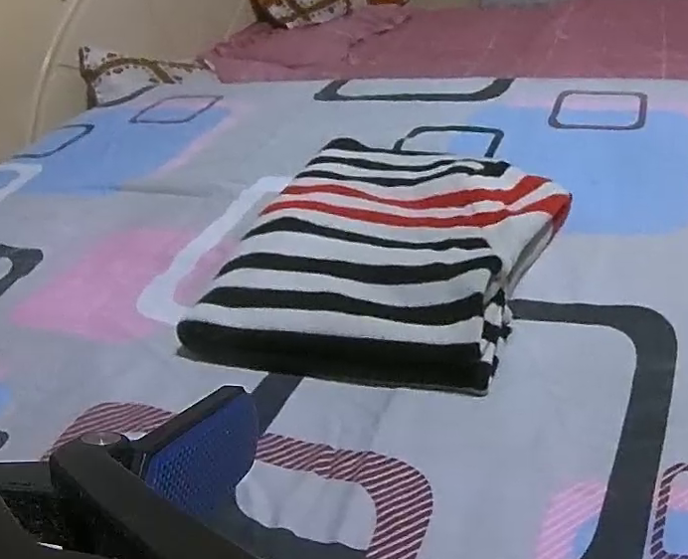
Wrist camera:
[INFO] pixel (431, 48) distance to camera: 202.7 cm
[INFO] depth reading for pixel (413, 16): 240.7 cm
[INFO] deeper object, pixel (427, 76) vs pixel (468, 362): pixel (427, 76)
[INFO] dist pixel (606, 329) to pixel (413, 16): 213.2 cm
[INFO] point-to-point distance pixel (452, 301)–pixel (468, 362): 4.3 cm
